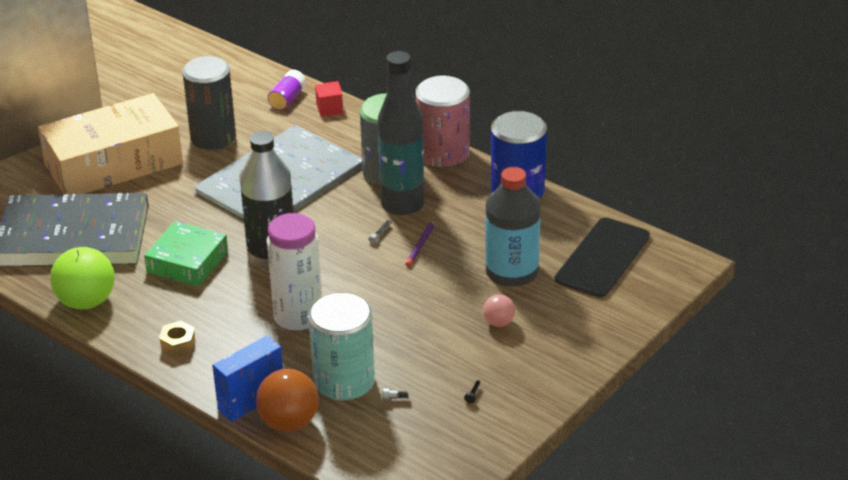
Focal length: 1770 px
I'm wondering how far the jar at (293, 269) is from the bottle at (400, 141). 0.28 m
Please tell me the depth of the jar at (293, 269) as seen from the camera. 2.14 m
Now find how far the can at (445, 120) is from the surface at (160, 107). 0.41 m
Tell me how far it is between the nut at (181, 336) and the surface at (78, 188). 0.35 m
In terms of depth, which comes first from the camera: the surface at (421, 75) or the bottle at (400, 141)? The bottle at (400, 141)
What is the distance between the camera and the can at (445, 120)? 2.42 m
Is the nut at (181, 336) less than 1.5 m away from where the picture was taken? No
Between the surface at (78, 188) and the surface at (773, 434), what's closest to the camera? The surface at (78, 188)
